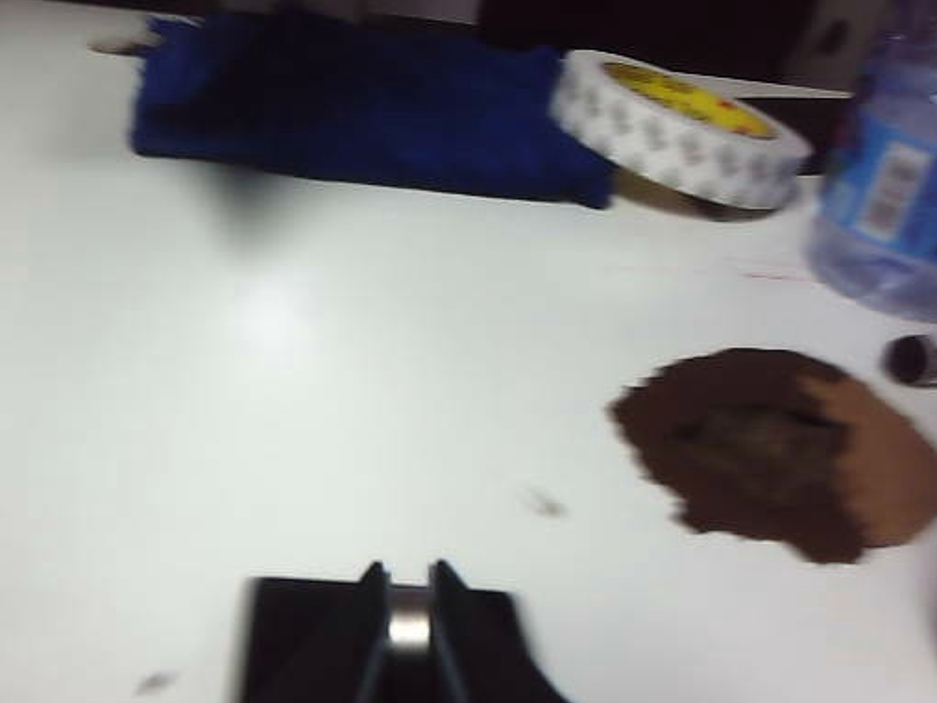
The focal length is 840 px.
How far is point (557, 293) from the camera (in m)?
0.288
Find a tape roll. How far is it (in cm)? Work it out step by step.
Pixel: (679, 128)
Edges: (556, 83), (795, 181)
Span in pixels = √((795 − 556)² + (181 − 83)²) = 258 px
Physical span ≈ 11.0 cm
Distance from the camera = focal length × physical span / span in pixels = 840 × 11.0 / 258 = 35.8 cm
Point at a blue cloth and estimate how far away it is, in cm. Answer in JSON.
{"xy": [348, 102], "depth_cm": 37.2}
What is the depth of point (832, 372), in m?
0.276
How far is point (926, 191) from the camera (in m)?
0.283
